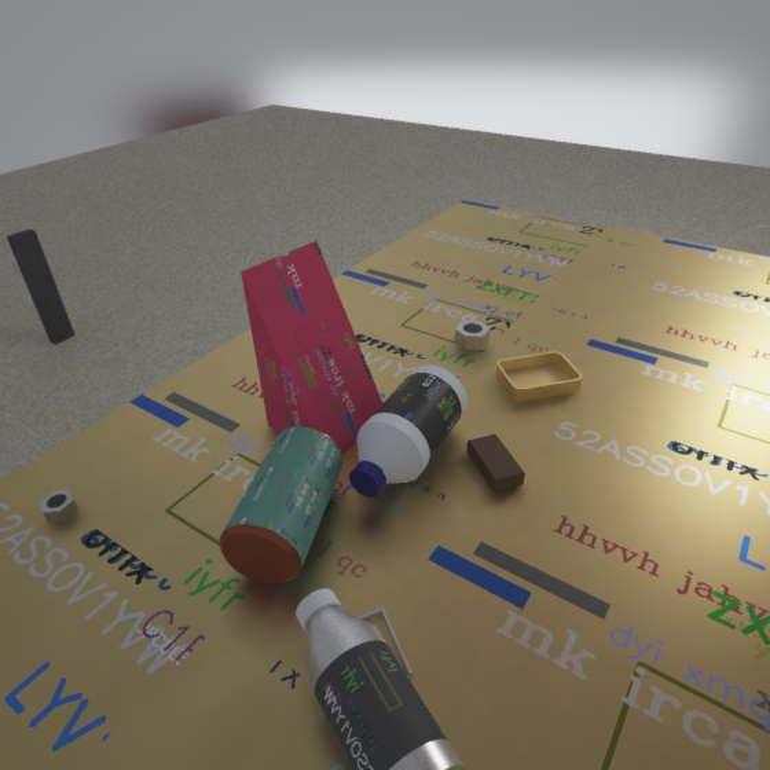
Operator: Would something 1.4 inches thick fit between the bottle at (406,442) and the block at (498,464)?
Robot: no
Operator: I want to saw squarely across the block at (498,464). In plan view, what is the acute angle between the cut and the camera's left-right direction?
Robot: 18 deg
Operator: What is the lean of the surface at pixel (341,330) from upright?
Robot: 27 deg
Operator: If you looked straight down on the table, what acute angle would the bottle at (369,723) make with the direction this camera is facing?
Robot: 30 deg
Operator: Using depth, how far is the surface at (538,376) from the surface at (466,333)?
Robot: 4.1 inches
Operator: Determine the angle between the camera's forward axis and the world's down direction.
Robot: 54 deg
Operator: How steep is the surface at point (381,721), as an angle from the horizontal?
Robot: 11 deg
